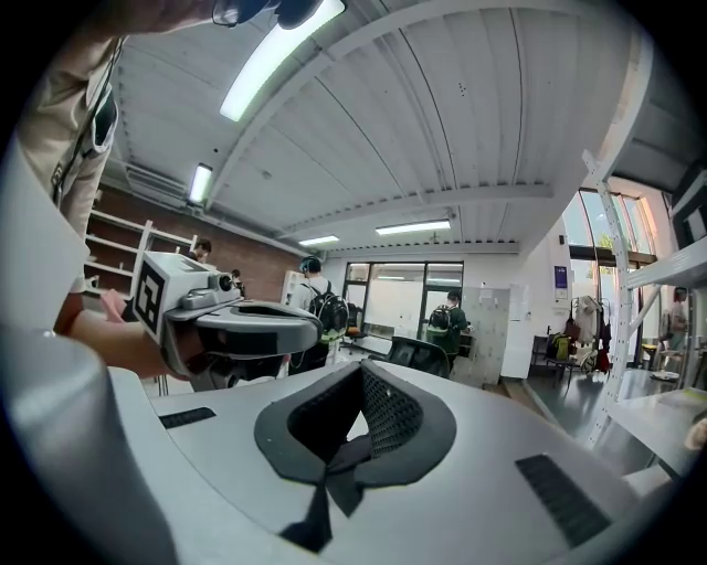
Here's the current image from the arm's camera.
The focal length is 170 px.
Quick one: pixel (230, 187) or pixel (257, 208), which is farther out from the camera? pixel (257, 208)
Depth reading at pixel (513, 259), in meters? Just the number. 2.80
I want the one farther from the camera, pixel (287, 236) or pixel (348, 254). pixel (348, 254)
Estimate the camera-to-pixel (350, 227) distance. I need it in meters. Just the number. 3.73
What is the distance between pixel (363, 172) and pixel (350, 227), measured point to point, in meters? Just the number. 1.79
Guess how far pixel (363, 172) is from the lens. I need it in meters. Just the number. 1.97
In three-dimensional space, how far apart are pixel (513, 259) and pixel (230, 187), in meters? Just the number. 5.79
